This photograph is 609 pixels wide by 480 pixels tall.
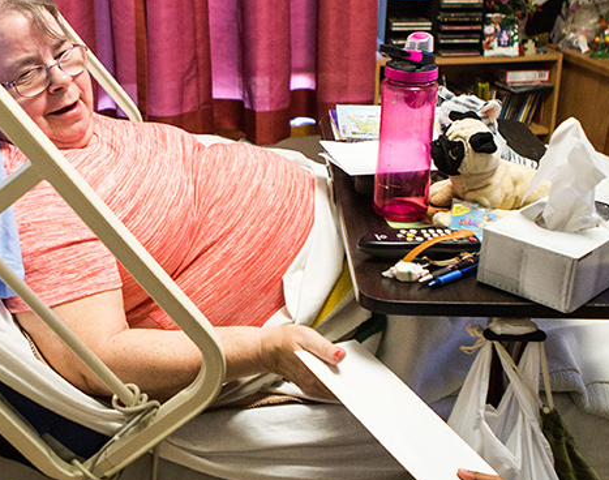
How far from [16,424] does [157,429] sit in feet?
0.63

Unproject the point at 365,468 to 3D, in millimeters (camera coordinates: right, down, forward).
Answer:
(98, 366, 1323)

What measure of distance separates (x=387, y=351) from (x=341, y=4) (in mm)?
1780

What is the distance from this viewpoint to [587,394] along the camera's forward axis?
1294 mm

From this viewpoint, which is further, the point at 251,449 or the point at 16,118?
the point at 251,449

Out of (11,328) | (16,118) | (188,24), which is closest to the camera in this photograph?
(16,118)

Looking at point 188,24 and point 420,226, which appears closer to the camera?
point 420,226

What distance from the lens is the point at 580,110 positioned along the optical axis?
10.5ft

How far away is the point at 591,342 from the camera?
1345mm

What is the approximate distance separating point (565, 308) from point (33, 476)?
82 centimetres

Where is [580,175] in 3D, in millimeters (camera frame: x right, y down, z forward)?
(370, -86, 1113)

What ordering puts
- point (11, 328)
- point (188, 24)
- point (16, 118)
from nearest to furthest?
point (16, 118), point (11, 328), point (188, 24)

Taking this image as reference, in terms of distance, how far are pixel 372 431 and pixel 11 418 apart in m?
0.50

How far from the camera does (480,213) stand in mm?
1360

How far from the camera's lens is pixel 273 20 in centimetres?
273

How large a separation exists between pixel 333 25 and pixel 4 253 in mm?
1871

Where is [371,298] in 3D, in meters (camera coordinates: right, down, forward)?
(0.09, 0.08, 1.10)

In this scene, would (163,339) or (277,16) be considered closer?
(163,339)

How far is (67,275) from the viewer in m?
1.25

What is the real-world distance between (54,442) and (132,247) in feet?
1.26

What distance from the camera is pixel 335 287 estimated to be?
1.41 meters

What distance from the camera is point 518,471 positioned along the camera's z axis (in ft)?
3.91

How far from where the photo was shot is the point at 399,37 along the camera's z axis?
297 centimetres
